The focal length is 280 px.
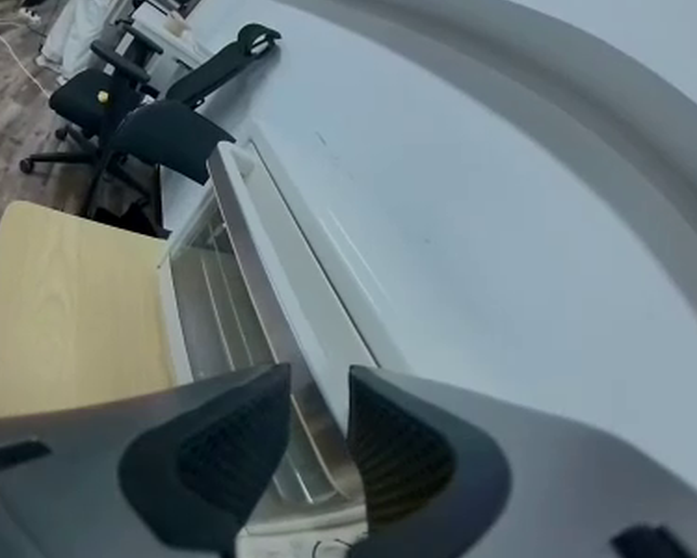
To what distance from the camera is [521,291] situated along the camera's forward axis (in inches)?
19.11

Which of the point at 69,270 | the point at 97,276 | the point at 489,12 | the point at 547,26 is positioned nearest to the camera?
the point at 69,270

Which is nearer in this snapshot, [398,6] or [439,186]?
[439,186]

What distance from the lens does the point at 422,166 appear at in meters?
0.61

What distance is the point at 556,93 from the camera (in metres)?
0.46

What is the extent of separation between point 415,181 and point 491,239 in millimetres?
216

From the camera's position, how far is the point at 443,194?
1.900ft

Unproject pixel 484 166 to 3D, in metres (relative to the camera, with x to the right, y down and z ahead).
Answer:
(0.294, -0.229, 0.540)

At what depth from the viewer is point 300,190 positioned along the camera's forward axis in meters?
0.22

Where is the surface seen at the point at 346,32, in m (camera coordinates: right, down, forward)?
(0.013, -0.907, 0.800)

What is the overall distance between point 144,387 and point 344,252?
0.28 meters

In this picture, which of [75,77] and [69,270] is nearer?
[69,270]

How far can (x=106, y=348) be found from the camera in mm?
255

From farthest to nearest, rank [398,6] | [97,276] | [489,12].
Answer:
[398,6]
[489,12]
[97,276]

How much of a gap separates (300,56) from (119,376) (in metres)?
1.22

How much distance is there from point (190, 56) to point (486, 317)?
1.93 m

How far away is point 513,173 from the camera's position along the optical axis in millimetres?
509

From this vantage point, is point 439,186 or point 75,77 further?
point 75,77

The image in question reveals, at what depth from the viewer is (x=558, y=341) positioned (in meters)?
0.44

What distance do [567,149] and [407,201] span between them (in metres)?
0.36

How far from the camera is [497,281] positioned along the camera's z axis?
1.667 feet

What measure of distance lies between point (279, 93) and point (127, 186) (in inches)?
41.28

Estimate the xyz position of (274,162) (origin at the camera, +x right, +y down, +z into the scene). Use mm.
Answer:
(-69, -108, 241)
